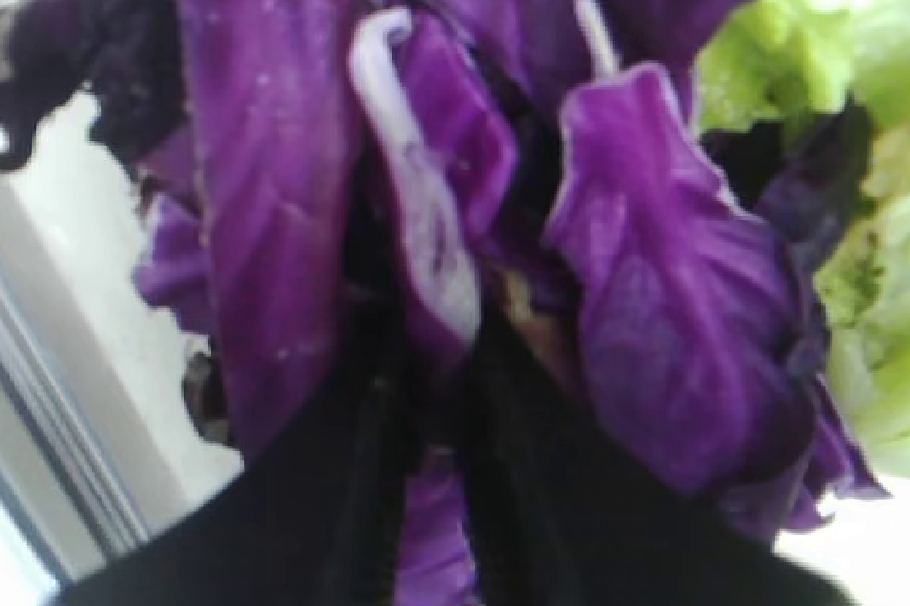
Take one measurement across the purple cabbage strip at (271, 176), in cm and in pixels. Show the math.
Real size: about 1.7 cm
Endpoints: (202, 176), (352, 177)
Size in the image = sqrt((352 - 202)^2 + (177 - 176)^2) = 150 px
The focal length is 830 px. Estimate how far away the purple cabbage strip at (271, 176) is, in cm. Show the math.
Distance = focal length * real size / size in the image = 830 * 1.7 / 150 = 9.4 cm
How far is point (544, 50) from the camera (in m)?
0.103
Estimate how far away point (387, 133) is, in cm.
9.5
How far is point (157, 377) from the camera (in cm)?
14.2
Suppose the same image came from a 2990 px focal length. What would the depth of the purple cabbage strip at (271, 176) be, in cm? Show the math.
Distance = focal length * real size / size in the image = 2990 * 1.7 / 150 = 33.9 cm
